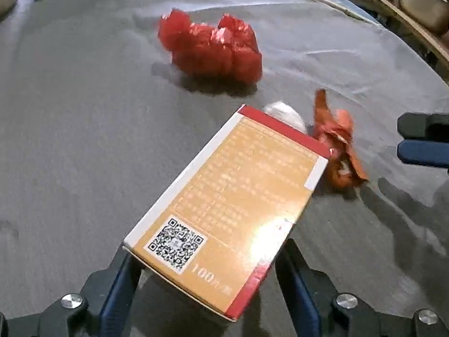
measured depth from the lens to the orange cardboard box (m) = 0.09
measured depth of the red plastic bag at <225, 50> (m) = 0.21
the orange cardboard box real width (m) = 0.04
